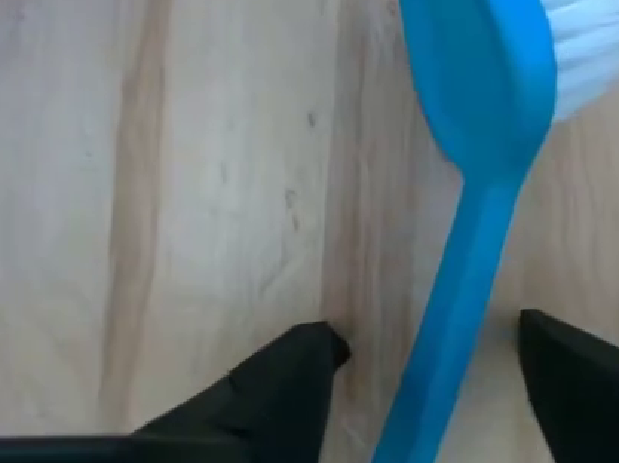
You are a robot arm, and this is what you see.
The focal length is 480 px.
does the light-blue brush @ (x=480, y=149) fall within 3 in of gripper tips yes
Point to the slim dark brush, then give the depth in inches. not in this picture
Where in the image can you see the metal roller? not in this picture
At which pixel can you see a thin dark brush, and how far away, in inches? not in frame
